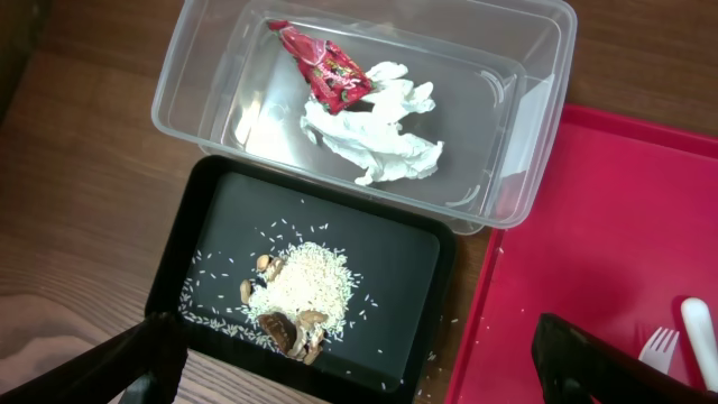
Where does the red wrapper sit, left or right, with respect to the gripper? Answer: Left
Across and up/down, how far is the fork from where the TCP is pointing? Roughly is fine. Answer: Right 27 centimetres, then down 20 centimetres
Looking at this frame, how far are the fingertips from the black tray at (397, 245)? Roughly is fine. Answer: 28 centimetres
From the wrist camera's point of view, how high or low is the red wrapper relative to the gripper's aim? Roughly is fine. Answer: Up 2 centimetres
Can you tell how far the fork is from the camera? Roughly is fine. Answer: 33 centimetres
What is the projected distance from the fingertips to the red wrapper along the approach direction? Roughly is fine. Answer: 31 centimetres
